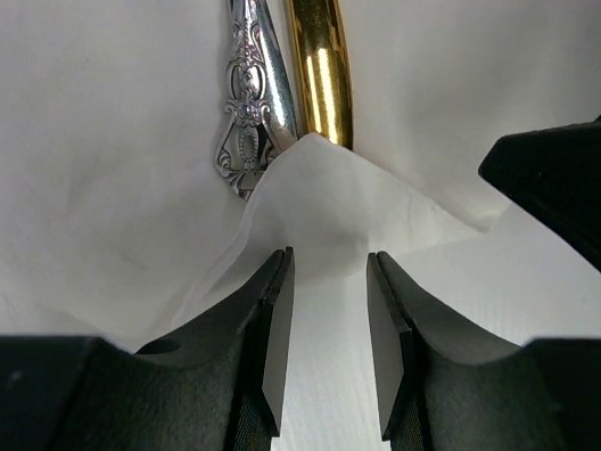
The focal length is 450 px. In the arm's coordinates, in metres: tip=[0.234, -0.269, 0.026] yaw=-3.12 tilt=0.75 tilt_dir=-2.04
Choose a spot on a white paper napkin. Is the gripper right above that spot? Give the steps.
White paper napkin: pixel (350, 204)
Spot straight below the gripper: (316, 256)
Offset right in the picture: about 0.011 m
Offset up in the picture: about 0.020 m
Picture right, in the arm's axes = (cos(yaw), sin(yaw)) = (cos(-3.12), sin(-3.12)) = (-1.000, -0.022)
Picture up, in the arm's axes = (-sin(yaw), cos(yaw)) = (0.022, -1.000)
Move = offset right * picture right + offset up * picture up = 0.011 * (-1.000, -0.022) + 0.020 * (0.022, -1.000) = (-0.011, -0.020) m
Goal = tip + move = (0.234, -0.269) + (-0.011, -0.020) = (0.223, -0.289) m
Length of the move = sqrt((-0.011)^2 + (-0.020)^2) = 0.023 m
Lined up (within 0.02 m)? 0.023 >= 0.02, so no
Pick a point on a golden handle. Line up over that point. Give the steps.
Golden handle: pixel (315, 51)
Spot straight below the gripper: (316, 256)
Offset right in the picture: about -0.002 m
Offset up in the picture: about 0.069 m
Picture right, in the arm's axes = (cos(yaw), sin(yaw)) = (cos(-3.12), sin(-3.12)) = (-1.000, -0.022)
Picture up, in the arm's axes = (-sin(yaw), cos(yaw)) = (0.022, -1.000)
Move = offset right * picture right + offset up * picture up = -0.002 * (-1.000, -0.022) + 0.069 * (0.022, -1.000) = (0.004, -0.069) m
Goal = tip + move = (0.234, -0.269) + (0.004, -0.069) = (0.238, -0.338) m
Length of the move = sqrt(0.004^2 + (-0.069)^2) = 0.069 m
Lined up before moving (within 0.02 m)? 0.069 >= 0.02, so no
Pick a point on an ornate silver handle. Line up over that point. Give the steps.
Ornate silver handle: pixel (244, 107)
Spot straight below the gripper: (316, 256)
Offset right in the picture: about -0.024 m
Offset up in the picture: about 0.053 m
Picture right, in the arm's axes = (cos(yaw), sin(yaw)) = (cos(-3.12), sin(-3.12)) = (-1.000, -0.022)
Picture up, in the arm's axes = (-sin(yaw), cos(yaw)) = (0.022, -1.000)
Move = offset right * picture right + offset up * picture up = -0.024 * (-1.000, -0.022) + 0.053 * (0.022, -1.000) = (0.025, -0.052) m
Goal = tip + move = (0.234, -0.269) + (0.025, -0.052) = (0.259, -0.321) m
Length of the move = sqrt(0.025^2 + (-0.052)^2) = 0.058 m
Lined up before moving (within 0.02 m)? 0.058 >= 0.02, so no
